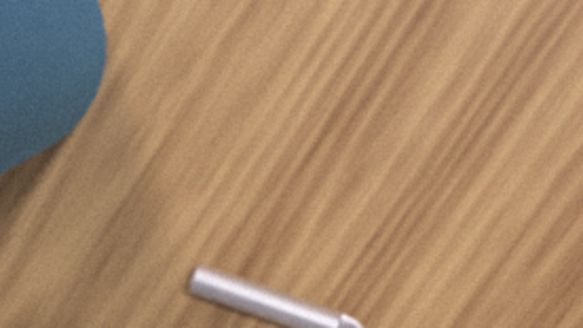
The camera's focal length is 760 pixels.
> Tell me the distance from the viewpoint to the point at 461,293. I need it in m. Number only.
0.171
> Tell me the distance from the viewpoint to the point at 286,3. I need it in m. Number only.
0.167
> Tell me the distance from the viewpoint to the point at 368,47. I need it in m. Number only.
0.167
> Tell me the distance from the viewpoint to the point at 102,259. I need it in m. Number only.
0.176
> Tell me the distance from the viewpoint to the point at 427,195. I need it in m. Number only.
0.170
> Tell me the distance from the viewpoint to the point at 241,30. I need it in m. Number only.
0.169
